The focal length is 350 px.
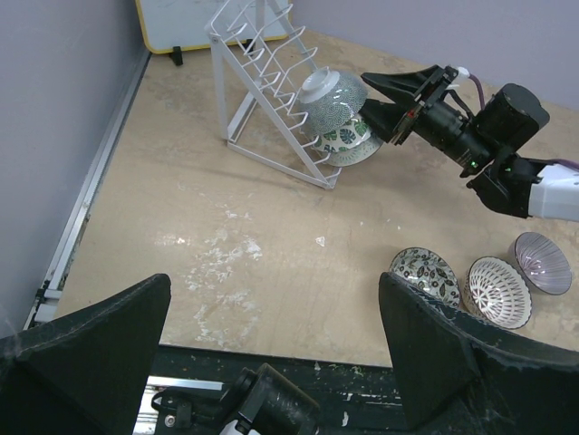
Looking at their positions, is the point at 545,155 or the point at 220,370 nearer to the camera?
the point at 220,370

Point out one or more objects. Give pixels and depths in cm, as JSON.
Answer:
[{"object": "metal rail", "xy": [80, 227], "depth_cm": 49.3}, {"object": "purple bowl", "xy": [543, 262], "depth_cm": 61.4}]

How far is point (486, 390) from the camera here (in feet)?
0.22

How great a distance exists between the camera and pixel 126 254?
18.87 inches

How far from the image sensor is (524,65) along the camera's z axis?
85.4cm

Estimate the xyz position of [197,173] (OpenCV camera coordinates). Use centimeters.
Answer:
(-14.7, -7.0, 56.3)

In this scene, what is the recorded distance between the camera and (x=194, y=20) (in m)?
0.63

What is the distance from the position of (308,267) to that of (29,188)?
374 mm

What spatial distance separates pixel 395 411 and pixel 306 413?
215 millimetres

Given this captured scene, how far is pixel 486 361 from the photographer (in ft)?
0.22

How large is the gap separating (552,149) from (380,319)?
2.238 feet

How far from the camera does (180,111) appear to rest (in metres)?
0.61

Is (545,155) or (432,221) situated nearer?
(432,221)

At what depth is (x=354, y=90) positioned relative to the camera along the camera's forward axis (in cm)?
51.6

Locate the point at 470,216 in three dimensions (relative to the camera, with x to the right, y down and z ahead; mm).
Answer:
(350, -3, 673)

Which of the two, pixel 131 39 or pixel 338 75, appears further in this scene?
pixel 131 39

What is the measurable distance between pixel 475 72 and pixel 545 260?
0.52m

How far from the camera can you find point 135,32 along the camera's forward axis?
2.101ft
